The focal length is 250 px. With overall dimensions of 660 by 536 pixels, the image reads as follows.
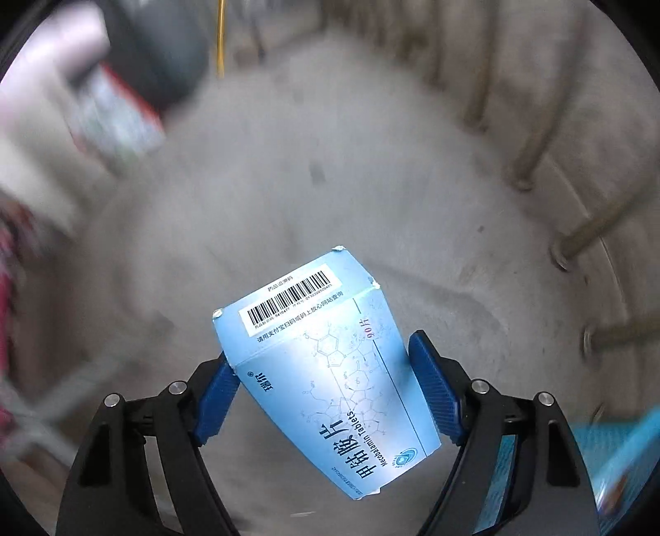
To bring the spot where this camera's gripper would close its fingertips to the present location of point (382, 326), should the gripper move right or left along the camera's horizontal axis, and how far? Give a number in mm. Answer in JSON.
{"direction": "right", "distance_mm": 21}

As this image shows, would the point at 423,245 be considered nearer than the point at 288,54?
Yes

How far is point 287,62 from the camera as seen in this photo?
65.9cm

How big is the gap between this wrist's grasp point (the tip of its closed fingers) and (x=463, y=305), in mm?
259

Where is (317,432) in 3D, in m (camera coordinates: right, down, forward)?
(-0.004, 0.067, 0.090)

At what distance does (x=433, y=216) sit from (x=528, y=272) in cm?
18.0

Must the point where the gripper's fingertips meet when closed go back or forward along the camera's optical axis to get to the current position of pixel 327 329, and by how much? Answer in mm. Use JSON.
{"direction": "back", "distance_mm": 39}

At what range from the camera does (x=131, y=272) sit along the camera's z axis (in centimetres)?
45.7

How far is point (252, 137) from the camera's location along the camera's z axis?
0.516m

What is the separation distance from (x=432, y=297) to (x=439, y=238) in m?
0.091

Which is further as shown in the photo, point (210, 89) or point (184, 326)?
point (210, 89)

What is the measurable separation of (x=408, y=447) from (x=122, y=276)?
642mm

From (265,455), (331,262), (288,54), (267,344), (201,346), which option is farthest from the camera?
(288,54)

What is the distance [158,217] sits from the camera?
19.63 inches

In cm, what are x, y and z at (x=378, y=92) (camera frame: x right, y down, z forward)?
(12.3, -42.9, 49.3)

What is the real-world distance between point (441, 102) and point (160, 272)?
716 mm

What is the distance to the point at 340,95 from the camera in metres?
0.512

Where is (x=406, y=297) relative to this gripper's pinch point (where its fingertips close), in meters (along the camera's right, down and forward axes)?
(0.106, 0.001, 0.202)

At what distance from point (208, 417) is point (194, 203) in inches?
20.56

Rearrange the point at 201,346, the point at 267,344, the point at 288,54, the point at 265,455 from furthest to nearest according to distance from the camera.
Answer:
the point at 288,54, the point at 201,346, the point at 265,455, the point at 267,344

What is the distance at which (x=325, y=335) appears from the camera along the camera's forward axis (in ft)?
0.296

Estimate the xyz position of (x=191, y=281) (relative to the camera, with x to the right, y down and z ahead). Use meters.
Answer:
(-0.248, 0.020, 0.418)

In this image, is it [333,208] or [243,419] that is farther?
[333,208]

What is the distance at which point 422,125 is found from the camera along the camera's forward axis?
431 millimetres

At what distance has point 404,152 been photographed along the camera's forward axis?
41.4 cm

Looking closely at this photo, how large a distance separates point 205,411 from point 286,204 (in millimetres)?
394

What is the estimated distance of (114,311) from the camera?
16.89 inches
